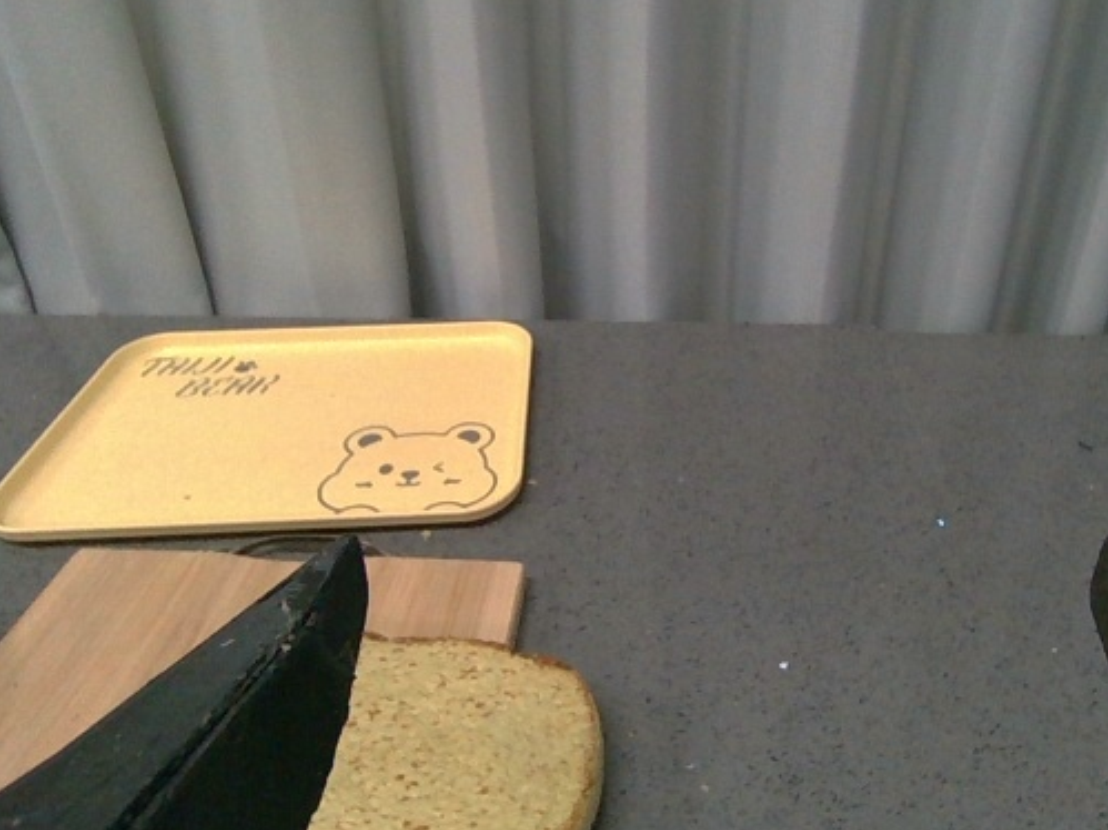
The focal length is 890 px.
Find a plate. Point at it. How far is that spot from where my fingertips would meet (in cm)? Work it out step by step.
Where the fingertips would meet: at (708, 560), depth: about 10.0 cm
Plate: at (349, 427), depth: about 59.0 cm
Ahead = object depth - fingertip depth = 59.0 - 10.0 = 49.0 cm
Right of the fingertips: about -20.1 cm
Down from the fingertips: about 2.1 cm
Distance = sqrt(ahead^2 + right^2 + down^2) = sqrt(49.0^2 + (-20.1)^2 + 2.1^2) = 53.0 cm
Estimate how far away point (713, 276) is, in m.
0.756
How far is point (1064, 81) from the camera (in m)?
0.650
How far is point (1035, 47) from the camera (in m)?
0.619
